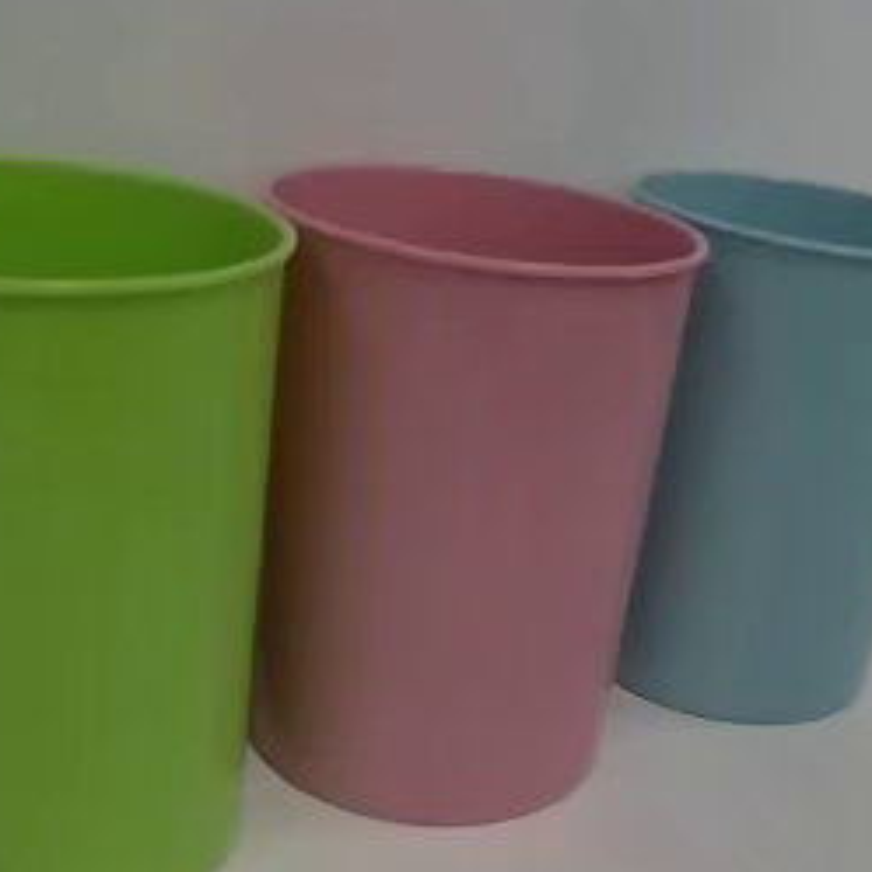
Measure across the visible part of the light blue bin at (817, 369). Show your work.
True span ≈ 26.1 cm
Edges: (797, 718), (813, 186)
Span in pixels = √((813 - 797)² + (718 - 186)²) = 532 px
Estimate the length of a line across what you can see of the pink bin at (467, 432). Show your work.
True span ≈ 26.8 cm
Edges: (469, 819), (491, 179)
Span in pixels = √((491 - 469)² + (819 - 179)²) = 640 px
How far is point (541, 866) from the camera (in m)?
0.53
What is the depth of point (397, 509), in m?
0.48
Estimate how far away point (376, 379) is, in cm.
46.6
